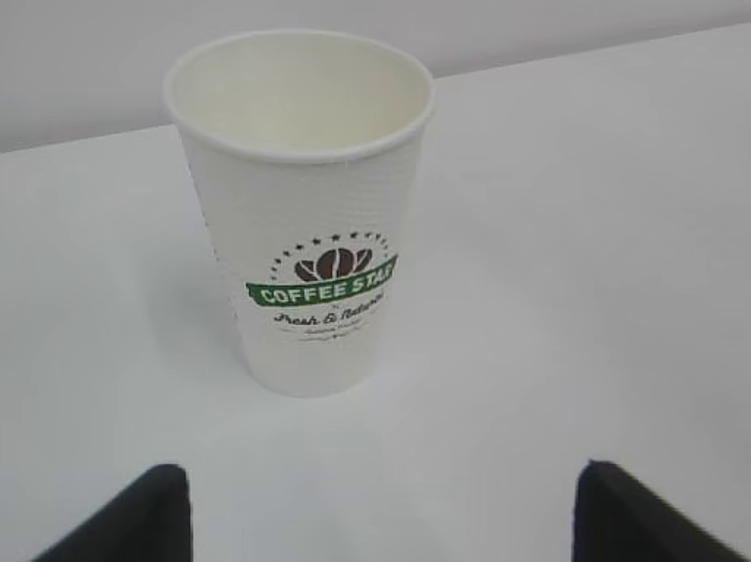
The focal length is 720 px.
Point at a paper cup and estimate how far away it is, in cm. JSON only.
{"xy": [303, 205], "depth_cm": 20.7}
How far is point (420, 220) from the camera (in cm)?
38.2
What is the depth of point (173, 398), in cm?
28.9
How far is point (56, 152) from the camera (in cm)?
42.7
